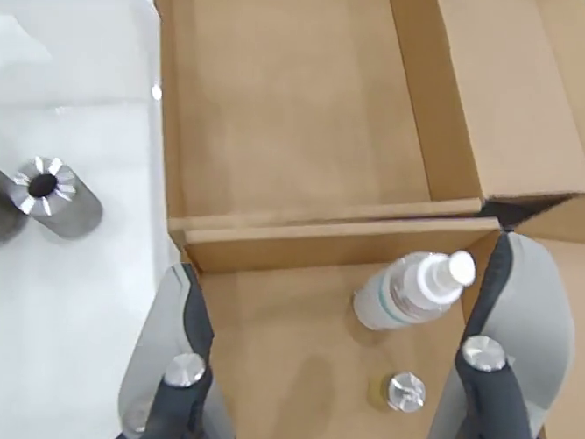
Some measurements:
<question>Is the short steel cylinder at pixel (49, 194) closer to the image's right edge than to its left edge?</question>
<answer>no</answer>
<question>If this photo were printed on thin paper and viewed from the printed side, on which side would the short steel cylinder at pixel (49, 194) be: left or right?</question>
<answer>left</answer>
